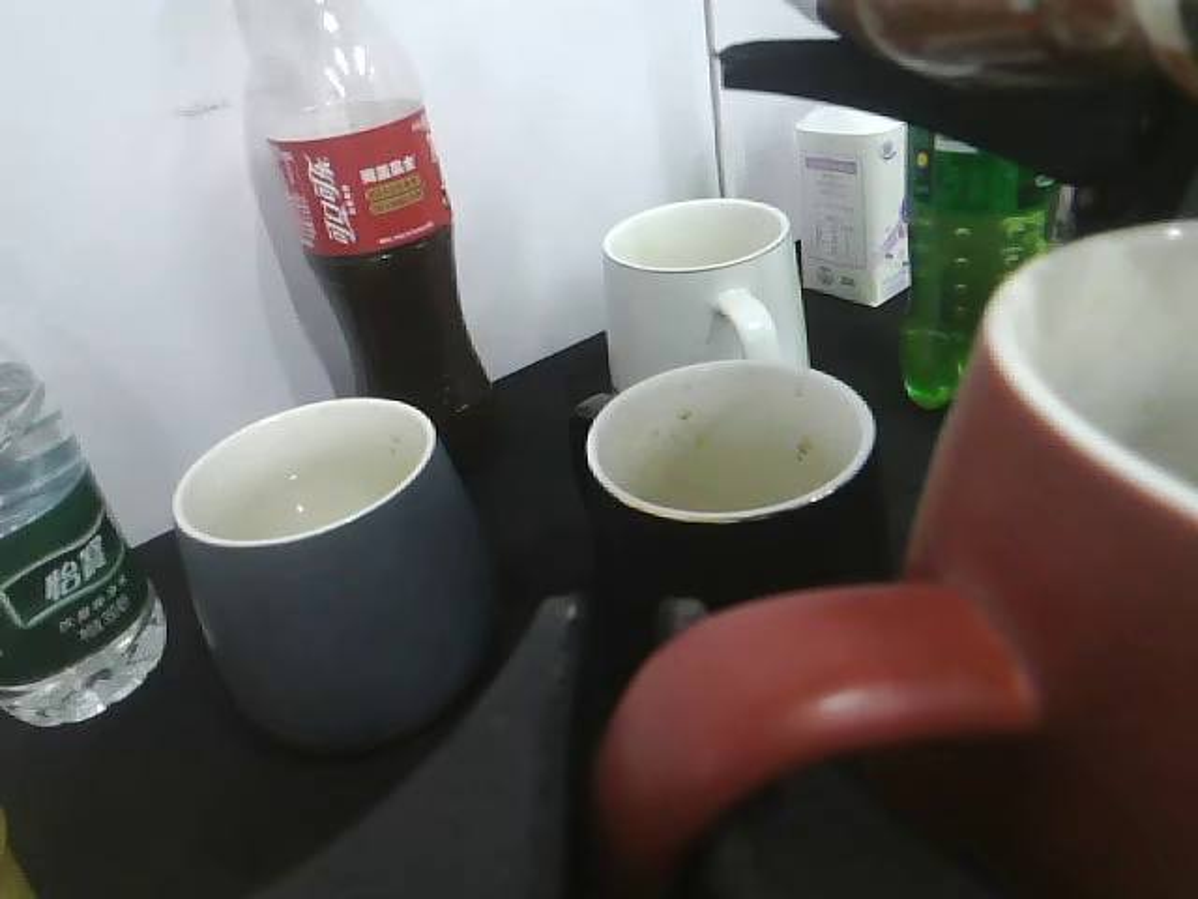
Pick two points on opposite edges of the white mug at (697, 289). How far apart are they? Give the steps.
Physical size ≈ 8.0 cm
Edges: (607, 301), (798, 277)
Size in the image = √((798 - 607)² + (301 - 277)²) = 193 px
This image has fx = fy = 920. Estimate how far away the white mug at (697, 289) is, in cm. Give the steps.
Depth = focal length × physical size / size in the image = 920 × 8.0 / 193 = 38.1 cm
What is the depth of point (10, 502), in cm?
27.9
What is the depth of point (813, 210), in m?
0.49
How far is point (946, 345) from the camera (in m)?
0.38
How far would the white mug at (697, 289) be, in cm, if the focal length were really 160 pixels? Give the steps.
Depth = focal length × physical size / size in the image = 160 × 8.0 / 193 = 6.6 cm
